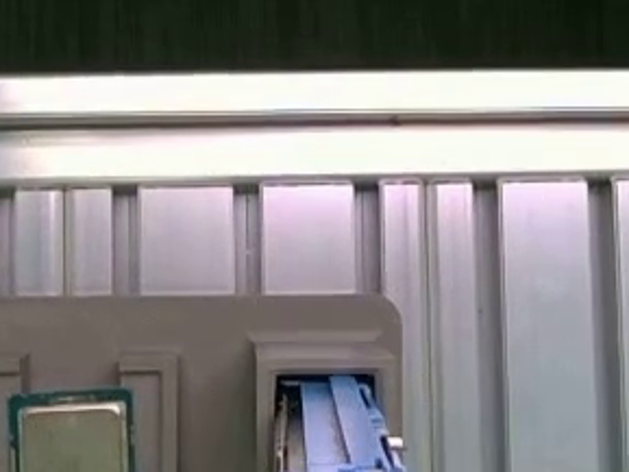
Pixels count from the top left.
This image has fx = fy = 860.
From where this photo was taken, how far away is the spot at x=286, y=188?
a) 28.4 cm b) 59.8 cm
a
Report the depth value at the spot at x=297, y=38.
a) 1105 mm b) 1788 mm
a
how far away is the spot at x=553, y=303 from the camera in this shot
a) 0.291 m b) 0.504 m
a
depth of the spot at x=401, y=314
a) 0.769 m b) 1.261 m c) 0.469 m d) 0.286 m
d
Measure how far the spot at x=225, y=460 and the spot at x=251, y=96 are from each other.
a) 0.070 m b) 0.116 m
b
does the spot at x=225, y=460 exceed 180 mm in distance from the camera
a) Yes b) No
a
